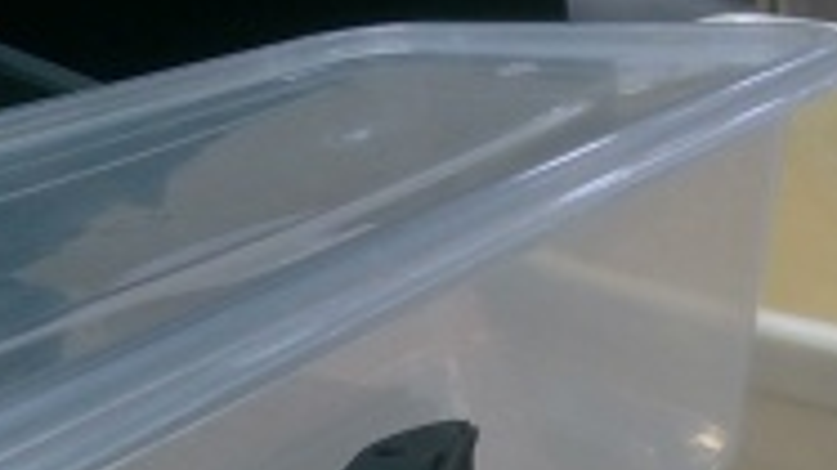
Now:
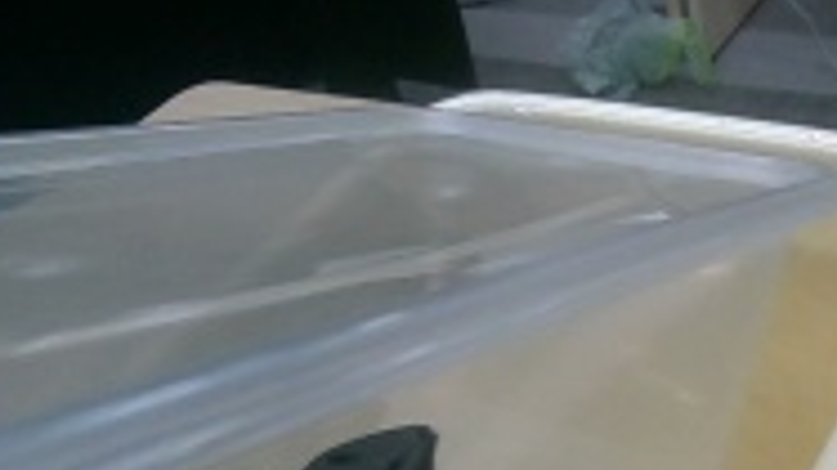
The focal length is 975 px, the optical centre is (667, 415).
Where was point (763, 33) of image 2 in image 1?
out of view
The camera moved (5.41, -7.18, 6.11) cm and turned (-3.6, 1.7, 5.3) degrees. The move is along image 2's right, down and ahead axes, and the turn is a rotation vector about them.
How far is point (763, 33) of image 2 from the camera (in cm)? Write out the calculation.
In image 1: out of view, so can't triangulate
Estimated depth: about 196.3 cm
